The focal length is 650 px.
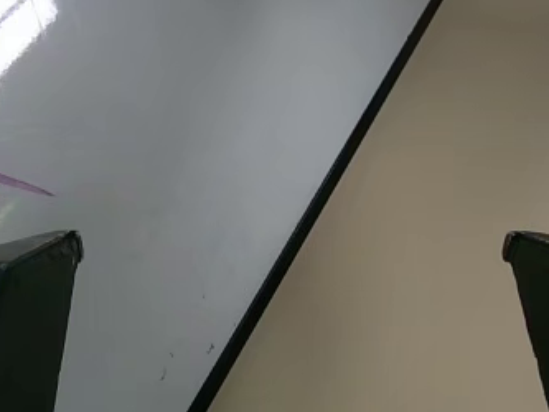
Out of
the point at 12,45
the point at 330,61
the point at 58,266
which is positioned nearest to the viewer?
the point at 58,266

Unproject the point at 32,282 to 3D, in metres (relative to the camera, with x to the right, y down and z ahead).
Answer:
(-0.030, 0.010, 0.079)

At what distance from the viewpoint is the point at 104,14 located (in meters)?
0.17

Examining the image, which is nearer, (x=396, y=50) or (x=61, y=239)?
(x=61, y=239)

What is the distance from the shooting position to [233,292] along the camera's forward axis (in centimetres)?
18.2

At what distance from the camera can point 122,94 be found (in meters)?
0.17

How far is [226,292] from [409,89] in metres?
0.11

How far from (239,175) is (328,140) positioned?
37mm

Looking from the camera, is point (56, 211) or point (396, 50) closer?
point (56, 211)

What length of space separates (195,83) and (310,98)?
0.04 metres

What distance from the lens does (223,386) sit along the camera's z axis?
0.607 ft

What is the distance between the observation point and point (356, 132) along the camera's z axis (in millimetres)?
220

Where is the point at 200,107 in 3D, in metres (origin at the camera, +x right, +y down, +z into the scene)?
(-0.021, -0.028, 0.184)

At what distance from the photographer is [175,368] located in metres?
0.17

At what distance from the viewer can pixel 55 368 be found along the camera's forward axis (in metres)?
0.09

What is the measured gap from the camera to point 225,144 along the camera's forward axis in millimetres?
187

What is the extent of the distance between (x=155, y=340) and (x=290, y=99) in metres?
0.09

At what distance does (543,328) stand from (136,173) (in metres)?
0.11

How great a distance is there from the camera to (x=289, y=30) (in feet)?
0.68

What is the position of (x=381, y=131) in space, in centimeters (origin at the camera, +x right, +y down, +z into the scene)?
(3.8, -2.7, 23.3)

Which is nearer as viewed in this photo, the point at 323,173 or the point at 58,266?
the point at 58,266

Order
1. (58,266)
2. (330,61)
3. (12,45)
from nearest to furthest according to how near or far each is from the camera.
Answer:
(58,266) → (12,45) → (330,61)
